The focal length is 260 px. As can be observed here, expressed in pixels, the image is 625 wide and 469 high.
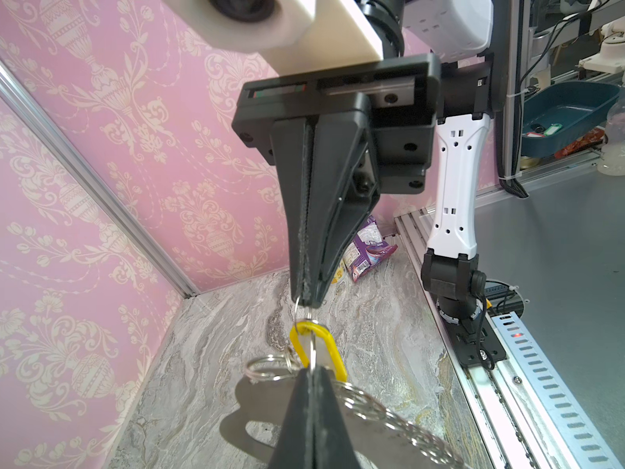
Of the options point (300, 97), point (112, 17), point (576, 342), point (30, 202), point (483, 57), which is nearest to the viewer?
point (300, 97)

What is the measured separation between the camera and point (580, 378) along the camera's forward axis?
14.48 inches

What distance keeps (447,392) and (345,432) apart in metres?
0.447

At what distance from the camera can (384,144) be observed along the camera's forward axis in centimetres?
13.7

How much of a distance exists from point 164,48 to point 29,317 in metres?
0.571

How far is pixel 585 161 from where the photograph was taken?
25.11 inches

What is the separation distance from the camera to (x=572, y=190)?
593 millimetres

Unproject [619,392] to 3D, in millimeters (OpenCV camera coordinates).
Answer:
(401, 192, 344)

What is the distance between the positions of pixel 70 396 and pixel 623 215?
45.74 inches

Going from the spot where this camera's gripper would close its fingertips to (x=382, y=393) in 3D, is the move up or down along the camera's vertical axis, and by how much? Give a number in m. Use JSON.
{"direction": "down", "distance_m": 0.203}

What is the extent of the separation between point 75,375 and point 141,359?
0.160 metres

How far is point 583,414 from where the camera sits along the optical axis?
34.3 centimetres

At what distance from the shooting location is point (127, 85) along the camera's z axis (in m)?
0.582

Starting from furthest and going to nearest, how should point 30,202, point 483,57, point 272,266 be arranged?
point 272,266
point 30,202
point 483,57

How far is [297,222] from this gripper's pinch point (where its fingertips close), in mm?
60

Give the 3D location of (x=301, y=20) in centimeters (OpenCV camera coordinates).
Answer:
(-0.3, -5.4, 7.0)

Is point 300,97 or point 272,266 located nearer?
point 300,97

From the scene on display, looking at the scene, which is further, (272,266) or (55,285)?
(272,266)

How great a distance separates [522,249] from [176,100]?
2.655 feet

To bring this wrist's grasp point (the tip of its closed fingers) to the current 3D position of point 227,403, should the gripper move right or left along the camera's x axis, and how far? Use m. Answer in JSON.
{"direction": "left", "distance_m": 0.174}

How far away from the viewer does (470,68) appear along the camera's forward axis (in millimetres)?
351

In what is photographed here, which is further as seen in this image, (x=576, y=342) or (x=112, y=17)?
(x=112, y=17)

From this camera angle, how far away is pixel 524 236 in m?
0.559

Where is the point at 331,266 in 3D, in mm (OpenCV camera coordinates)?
(10, 15, 131)

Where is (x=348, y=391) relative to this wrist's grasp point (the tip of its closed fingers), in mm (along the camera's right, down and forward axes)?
(13, 3, 0)

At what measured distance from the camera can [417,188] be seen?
0.154 meters

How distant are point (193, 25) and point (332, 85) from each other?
67mm
